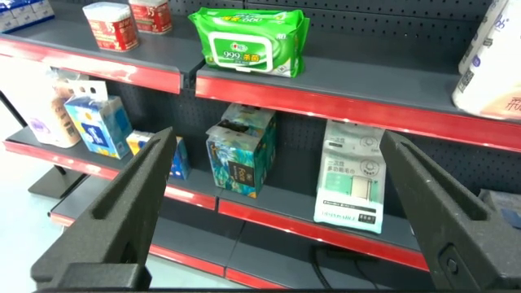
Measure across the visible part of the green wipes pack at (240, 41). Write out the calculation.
Real size ≈ 18.5 cm
Opposite edges: (200, 41), (305, 43)
Size in pixels = √((305 − 200)² + (43 − 41)²) = 105 px
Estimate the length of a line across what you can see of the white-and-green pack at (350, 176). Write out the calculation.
Real size ≈ 17.2 cm
Opposite edges: (320, 172), (385, 181)
Size in pixels = √((385 − 320)² + (181 − 172)²) = 66 px
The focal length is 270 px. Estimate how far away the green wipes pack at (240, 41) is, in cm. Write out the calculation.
Depth = focal length × real size / size in pixels = 270 × 18.5 / 105 = 47.6 cm
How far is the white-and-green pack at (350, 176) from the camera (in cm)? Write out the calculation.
Depth = focal length × real size / size in pixels = 270 × 17.2 / 66 = 70.4 cm
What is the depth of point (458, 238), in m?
0.08
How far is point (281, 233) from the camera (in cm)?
106.0
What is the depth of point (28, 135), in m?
0.95
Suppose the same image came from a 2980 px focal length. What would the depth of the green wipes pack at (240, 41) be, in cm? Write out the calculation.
Depth = focal length × real size / size in pixels = 2980 × 18.5 / 105 = 525.0 cm
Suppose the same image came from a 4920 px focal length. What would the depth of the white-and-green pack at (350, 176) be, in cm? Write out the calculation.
Depth = focal length × real size / size in pixels = 4920 × 17.2 / 66 = 1282.2 cm
